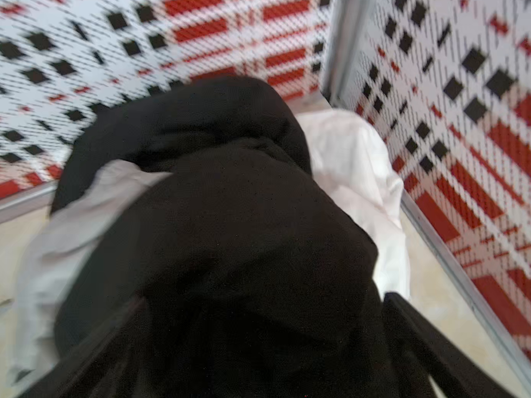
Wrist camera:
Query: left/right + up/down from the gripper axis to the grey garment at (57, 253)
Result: 5.1 in to the left and 1.2 in down
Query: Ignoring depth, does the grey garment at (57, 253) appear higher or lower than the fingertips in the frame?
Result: higher
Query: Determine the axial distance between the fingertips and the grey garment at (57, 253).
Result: 2.3 in
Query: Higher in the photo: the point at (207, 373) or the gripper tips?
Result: the gripper tips
